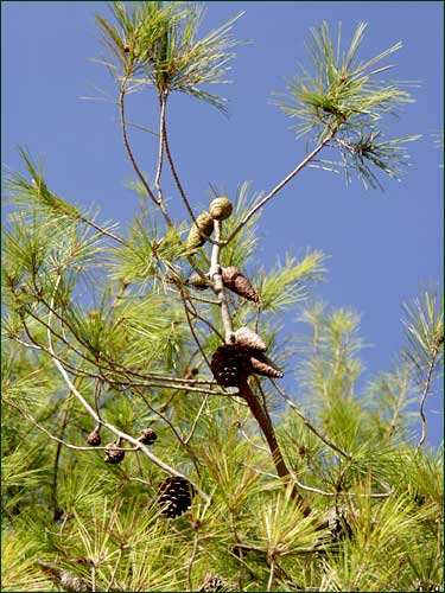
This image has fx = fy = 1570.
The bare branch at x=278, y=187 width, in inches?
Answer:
That'd be about 0.3 in.
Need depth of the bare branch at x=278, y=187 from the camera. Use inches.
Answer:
84.4 in.
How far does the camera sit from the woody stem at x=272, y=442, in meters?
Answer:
It's about 2.081 m away.
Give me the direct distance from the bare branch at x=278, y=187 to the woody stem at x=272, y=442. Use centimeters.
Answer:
Roughly 34.9 cm.
